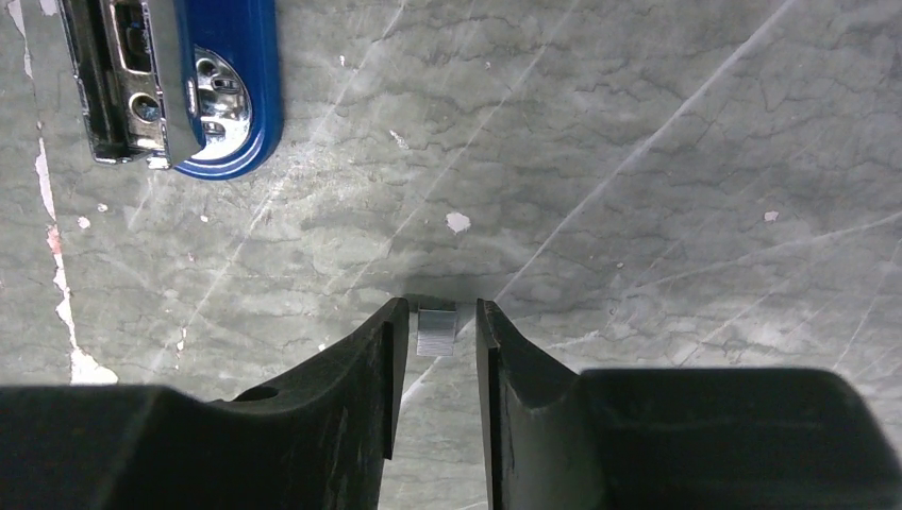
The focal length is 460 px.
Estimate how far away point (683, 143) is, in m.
0.131
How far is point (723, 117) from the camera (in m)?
0.128
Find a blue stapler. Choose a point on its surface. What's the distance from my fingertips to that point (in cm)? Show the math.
Where the fingertips would meet: pixel (441, 311), depth ≈ 14.9 cm
Blue stapler: pixel (173, 57), depth ≈ 8.9 cm
Ahead = object depth - fingertip depth = 8.9 - 14.9 = -6.0 cm
Right of the fingertips ≈ -5.0 cm
Down from the fingertips ≈ -5.7 cm
Total distance = sqrt(ahead^2 + right^2 + down^2) = sqrt((-6.0)^2 + (-5.0)^2 + (-5.7)^2) = 9.7 cm
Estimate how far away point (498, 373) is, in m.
0.089
